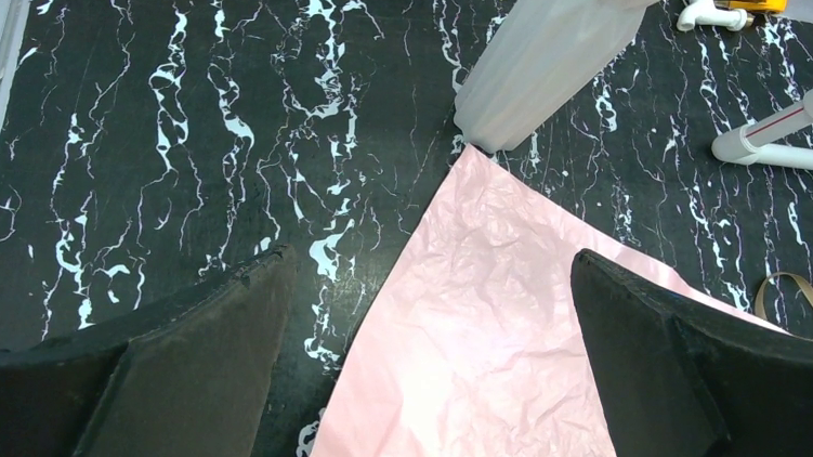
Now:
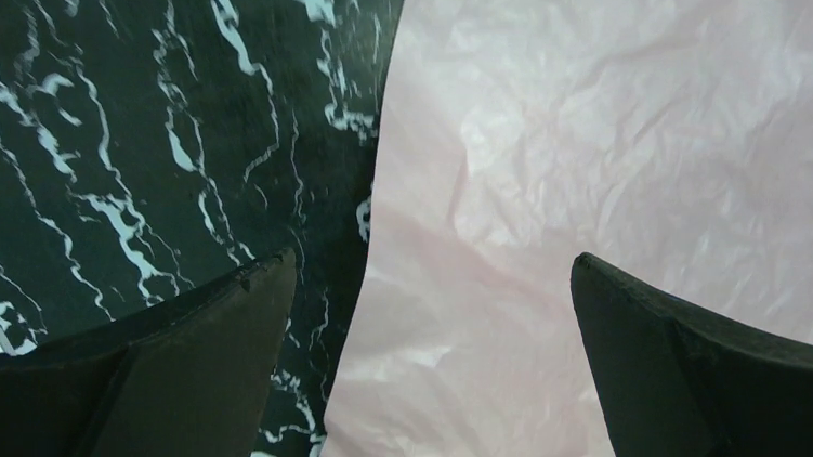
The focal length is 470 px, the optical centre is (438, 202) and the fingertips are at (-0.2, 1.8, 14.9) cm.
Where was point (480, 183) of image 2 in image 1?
[407, 430]
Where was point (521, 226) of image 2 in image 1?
out of view
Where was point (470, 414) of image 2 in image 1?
out of view
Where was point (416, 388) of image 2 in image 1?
out of view
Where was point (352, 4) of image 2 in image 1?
[350, 272]
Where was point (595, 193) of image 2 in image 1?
out of view
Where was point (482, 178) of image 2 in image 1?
[410, 426]
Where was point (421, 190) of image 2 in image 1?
[361, 424]
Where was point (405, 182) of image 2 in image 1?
[350, 414]
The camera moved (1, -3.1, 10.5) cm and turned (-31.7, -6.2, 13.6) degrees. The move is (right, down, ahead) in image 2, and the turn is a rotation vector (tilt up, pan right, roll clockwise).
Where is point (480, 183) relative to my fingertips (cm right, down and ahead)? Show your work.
In image 1: (407, 430)
Lens distortion: small, but there's too little parallax to triangulate reliably
Estimated depth ~ 31.9 cm
Right of the camera = (x - centre x) * depth / focal length = (480 - 438) * 31.9 / 470 = 2.9 cm
Down from the camera = (y - centre y) * depth / focal length = (183 - 202) * 31.9 / 470 = -1.3 cm
From the fingertips = (right, down, depth) - fingertips = (2.9, -1.3, 31.9) - (-0.2, 1.8, 14.9) = (3.1, -3.1, 17.0) cm
Would the fingertips close on that exact spot? no
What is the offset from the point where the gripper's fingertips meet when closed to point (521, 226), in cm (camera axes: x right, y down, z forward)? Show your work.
In image 1: out of view, so can't triangulate
Estimated depth ~ 33.1 cm
Right of the camera = (x - centre x) * depth / focal length = (521 - 438) * 33.1 / 470 = 5.8 cm
Down from the camera = (y - centre y) * depth / focal length = (226 - 202) * 33.1 / 470 = 1.7 cm
From the fingertips = (right, down, depth) - fingertips = (5.8, 1.7, 33.1) - (-0.2, 1.8, 14.9) = (6.0, -0.1, 18.2) cm
Would the fingertips close on that exact spot? no
